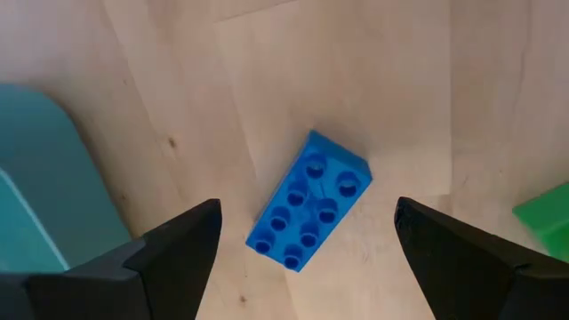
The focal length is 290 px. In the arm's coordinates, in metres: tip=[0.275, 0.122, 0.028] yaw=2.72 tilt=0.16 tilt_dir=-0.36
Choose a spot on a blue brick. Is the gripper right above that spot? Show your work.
Blue brick: at (309, 200)
Going straight down, the gripper lands at: (317, 184)
Gap right in the image ≈ -0.004 m
Gap up in the image ≈ -0.009 m
Image right, in the arm's axes = (cos(yaw), sin(yaw)) = (cos(2.72), sin(2.72)) = (-0.912, 0.409)
Image up, in the arm's axes = (-sin(yaw), cos(yaw)) = (-0.409, -0.912)
Move = gap right * image right + gap up * image up = -0.004 * (-0.912, 0.409) + (-0.009) * (-0.409, -0.912) = (0.007, 0.007) m
New position = tip + move = (0.275, 0.122) + (0.007, 0.007) = (0.282, 0.129) m
Length of the move = sqrt(0.007^2 + 0.007^2) = 0.010 m
Lined up (within 0.02 m)? 0.010 < 0.02, so yes
